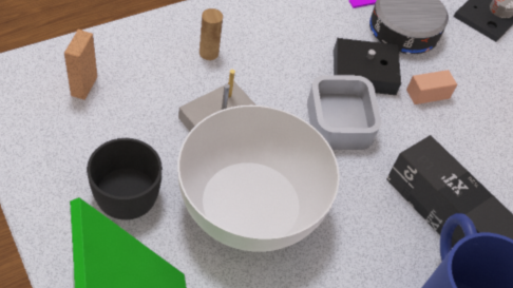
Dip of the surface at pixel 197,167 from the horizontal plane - 57 deg
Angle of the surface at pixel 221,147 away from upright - 32 deg
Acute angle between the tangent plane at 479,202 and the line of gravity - 90 deg
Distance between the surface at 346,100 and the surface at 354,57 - 5.4 centimetres
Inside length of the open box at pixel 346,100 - 6.4 centimetres
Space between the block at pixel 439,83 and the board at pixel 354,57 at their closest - 1.1 centimetres
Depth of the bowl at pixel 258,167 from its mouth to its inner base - 5.9 centimetres
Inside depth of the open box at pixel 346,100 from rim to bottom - 2.3 centimetres
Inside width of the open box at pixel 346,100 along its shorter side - 5.4 centimetres
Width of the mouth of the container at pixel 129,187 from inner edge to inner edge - 6.3 centimetres
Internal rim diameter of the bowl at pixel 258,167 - 14.2 centimetres
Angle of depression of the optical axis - 52 deg
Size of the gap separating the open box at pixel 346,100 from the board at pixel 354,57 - 0.5 centimetres
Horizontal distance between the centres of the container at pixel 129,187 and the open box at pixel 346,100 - 24.3 centimetres
